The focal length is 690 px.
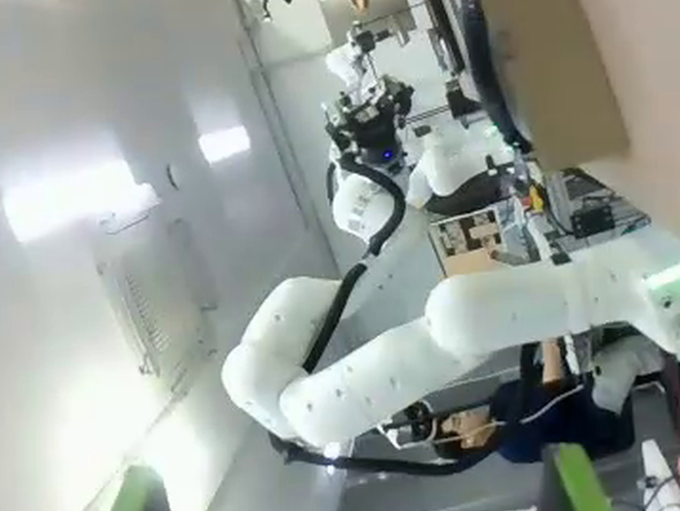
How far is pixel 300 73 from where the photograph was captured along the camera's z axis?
19.142 feet

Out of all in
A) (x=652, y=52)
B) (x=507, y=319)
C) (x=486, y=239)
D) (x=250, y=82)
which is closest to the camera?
(x=652, y=52)

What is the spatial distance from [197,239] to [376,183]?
2.836 m

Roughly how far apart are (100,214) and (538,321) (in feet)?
8.240

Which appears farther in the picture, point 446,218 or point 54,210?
point 446,218

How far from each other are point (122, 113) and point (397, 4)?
10.071 ft

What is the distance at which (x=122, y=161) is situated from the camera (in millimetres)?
3293

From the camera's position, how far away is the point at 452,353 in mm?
926

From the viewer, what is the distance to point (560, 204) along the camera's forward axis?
2.393m

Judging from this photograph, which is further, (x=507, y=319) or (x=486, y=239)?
(x=486, y=239)

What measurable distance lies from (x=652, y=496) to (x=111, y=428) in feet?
7.221

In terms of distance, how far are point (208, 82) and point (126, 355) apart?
2381mm

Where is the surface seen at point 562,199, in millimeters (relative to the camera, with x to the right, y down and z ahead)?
(802, -206, 2388)

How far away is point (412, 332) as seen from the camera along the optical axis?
961 millimetres

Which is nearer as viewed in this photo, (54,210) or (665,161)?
(665,161)

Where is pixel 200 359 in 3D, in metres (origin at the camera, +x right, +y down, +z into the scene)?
(-0.722, 0.537, 3.496)

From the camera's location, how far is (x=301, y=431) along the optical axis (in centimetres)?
98.5

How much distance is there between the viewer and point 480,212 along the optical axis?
3.253 metres

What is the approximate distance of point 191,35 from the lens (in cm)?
452.6

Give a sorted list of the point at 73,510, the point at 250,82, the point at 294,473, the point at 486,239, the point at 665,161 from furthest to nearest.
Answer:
the point at 250,82 > the point at 294,473 > the point at 486,239 > the point at 73,510 > the point at 665,161

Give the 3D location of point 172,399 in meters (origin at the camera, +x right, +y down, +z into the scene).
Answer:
(-0.791, 0.677, 3.133)

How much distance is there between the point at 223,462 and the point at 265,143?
112.82 inches

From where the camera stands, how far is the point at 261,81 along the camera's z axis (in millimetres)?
5770
